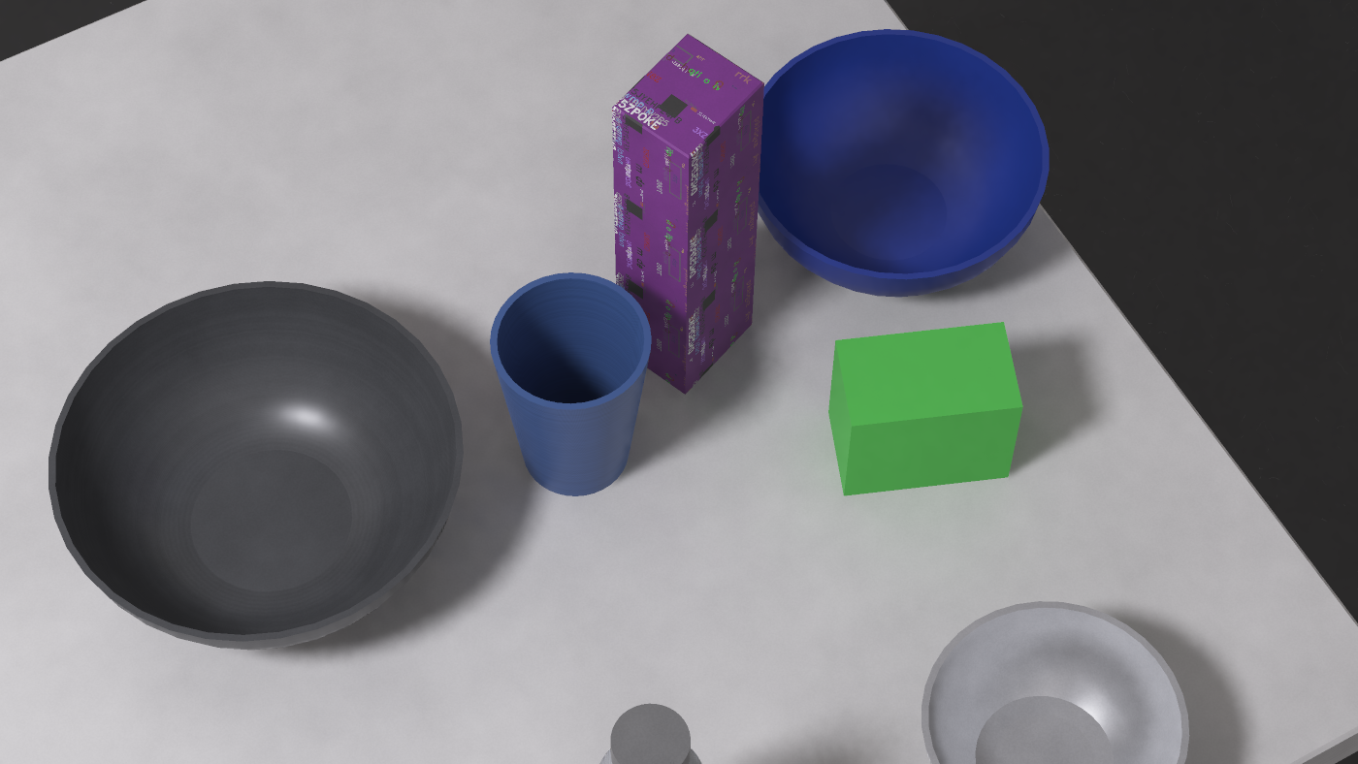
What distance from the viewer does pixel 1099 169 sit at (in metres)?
2.421

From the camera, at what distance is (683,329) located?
1287 millimetres

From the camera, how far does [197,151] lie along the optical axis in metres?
1.401

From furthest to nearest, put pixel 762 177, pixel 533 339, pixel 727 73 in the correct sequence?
pixel 762 177
pixel 533 339
pixel 727 73

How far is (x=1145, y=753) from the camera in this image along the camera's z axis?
1.227 meters

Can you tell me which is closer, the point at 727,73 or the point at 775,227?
the point at 727,73

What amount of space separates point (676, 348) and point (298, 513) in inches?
7.15

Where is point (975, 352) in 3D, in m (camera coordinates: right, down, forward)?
(0.128, -0.013, 1.273)

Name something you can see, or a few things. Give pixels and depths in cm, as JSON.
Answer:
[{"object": "box", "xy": [689, 205], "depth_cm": 120.4}, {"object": "block", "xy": [923, 408], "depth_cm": 125.9}]

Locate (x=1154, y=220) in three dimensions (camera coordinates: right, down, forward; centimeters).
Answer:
(38.6, -13.1, 239.5)

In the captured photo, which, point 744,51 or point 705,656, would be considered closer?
point 705,656

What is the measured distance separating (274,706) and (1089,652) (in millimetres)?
346

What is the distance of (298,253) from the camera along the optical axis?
1.371m

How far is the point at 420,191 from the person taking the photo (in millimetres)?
1390

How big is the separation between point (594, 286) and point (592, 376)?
6.3 centimetres

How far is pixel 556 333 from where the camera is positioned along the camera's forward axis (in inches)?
50.48

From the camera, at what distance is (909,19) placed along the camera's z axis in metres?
2.499

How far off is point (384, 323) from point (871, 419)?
215 mm
